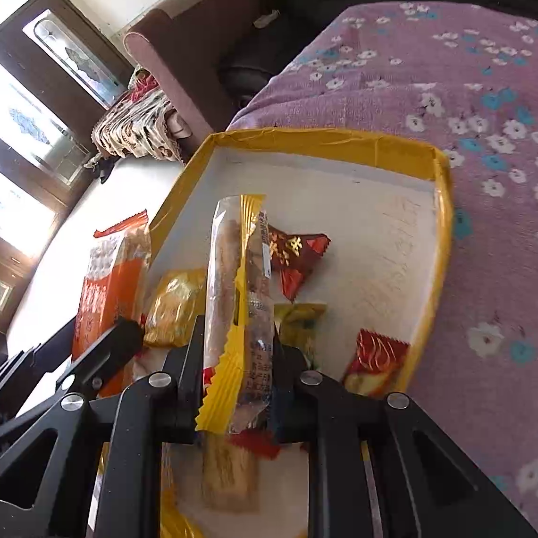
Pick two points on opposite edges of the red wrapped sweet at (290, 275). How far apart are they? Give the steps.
True span ≈ 4.4 cm
Endpoints: (286, 298), (299, 234)
Apparent span = √((299 − 286)² + (298 − 234)²) = 65 px
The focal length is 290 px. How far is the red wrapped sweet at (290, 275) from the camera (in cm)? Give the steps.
Depth = focal length × true span / apparent span = 290 × 4.4 / 65 = 19.6 cm
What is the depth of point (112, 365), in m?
0.122
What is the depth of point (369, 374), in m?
0.144
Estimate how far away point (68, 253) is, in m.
2.223
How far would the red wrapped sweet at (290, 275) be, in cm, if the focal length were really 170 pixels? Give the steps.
Depth = focal length × true span / apparent span = 170 × 4.4 / 65 = 11.5 cm
